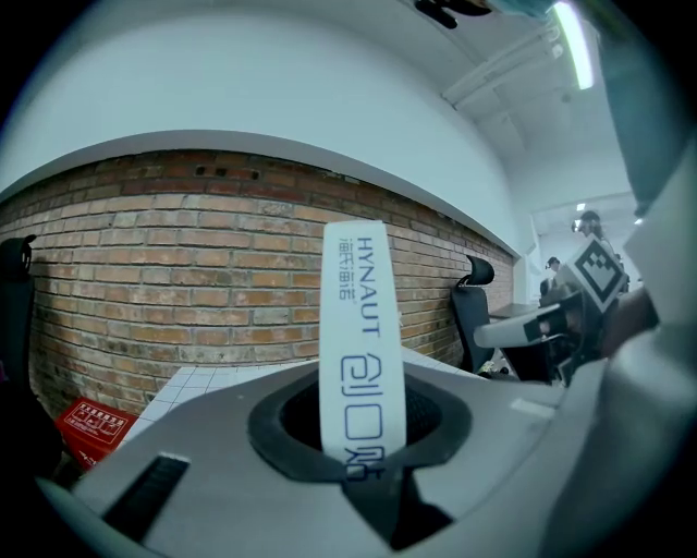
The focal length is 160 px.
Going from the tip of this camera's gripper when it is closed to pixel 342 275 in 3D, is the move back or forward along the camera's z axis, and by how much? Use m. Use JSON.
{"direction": "back", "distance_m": 0.028}

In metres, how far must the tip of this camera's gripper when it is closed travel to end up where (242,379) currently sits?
0.460

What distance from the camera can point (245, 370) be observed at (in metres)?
0.419

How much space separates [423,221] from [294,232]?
669 mm

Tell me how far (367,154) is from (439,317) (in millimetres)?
879

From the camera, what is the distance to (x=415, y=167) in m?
0.623

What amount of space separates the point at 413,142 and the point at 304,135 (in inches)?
21.80

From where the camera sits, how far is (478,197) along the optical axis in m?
0.952

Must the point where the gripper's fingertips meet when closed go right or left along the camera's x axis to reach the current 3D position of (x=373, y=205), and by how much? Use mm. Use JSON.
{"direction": "right", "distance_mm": 92}

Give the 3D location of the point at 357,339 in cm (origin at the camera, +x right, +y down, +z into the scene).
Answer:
(0.4, 2.7, 7.1)

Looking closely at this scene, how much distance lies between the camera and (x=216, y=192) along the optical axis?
409 millimetres

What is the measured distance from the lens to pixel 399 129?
60.0 centimetres

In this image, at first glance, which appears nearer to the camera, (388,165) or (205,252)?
(205,252)

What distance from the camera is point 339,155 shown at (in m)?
0.463

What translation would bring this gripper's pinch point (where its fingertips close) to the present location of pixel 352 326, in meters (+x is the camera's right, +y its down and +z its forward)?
(-0.007, -0.032, -0.036)

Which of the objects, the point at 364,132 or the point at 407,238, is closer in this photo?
the point at 364,132

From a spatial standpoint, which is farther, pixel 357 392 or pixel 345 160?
pixel 345 160

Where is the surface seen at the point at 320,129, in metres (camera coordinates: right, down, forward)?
(-0.096, -0.495, 0.428)

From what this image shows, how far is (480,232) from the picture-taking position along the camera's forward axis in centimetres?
105.3

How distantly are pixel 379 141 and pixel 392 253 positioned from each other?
18.70 inches

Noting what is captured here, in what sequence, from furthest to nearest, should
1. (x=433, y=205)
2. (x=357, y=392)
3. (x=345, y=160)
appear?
(x=433, y=205) > (x=345, y=160) > (x=357, y=392)

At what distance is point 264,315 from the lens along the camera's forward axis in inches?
18.70

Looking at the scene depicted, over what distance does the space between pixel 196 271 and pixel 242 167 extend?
0.378 meters

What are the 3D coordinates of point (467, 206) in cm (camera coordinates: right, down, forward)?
(72.2, -44.4, 83.6)

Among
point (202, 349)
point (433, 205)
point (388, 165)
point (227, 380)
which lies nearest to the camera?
point (227, 380)

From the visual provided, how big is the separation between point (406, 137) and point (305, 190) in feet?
1.835

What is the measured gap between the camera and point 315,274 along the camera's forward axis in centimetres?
55.4
